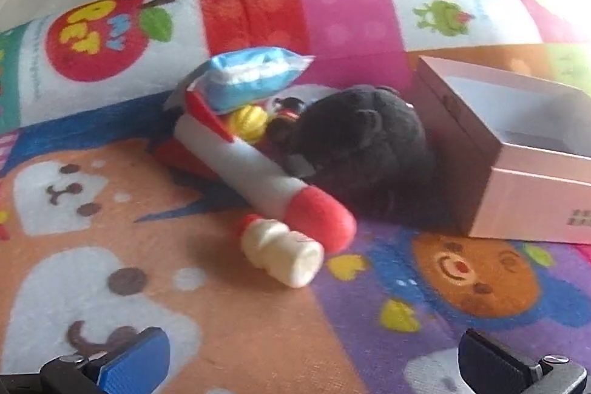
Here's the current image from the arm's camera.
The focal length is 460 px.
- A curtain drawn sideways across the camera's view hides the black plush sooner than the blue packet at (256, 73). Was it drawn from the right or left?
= right
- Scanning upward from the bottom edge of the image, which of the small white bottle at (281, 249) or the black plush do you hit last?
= the black plush
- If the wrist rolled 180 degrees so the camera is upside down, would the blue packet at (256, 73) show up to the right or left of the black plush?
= right
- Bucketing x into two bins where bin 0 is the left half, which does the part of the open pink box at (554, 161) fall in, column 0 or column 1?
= column 1
